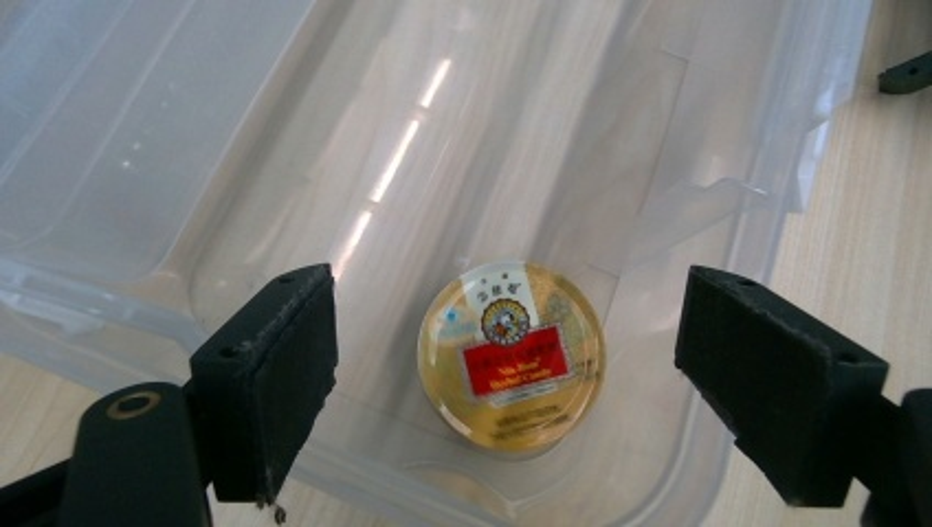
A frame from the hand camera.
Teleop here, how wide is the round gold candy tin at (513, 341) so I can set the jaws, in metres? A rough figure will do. 0.07 metres
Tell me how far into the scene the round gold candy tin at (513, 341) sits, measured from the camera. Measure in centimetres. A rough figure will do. 18 centimetres
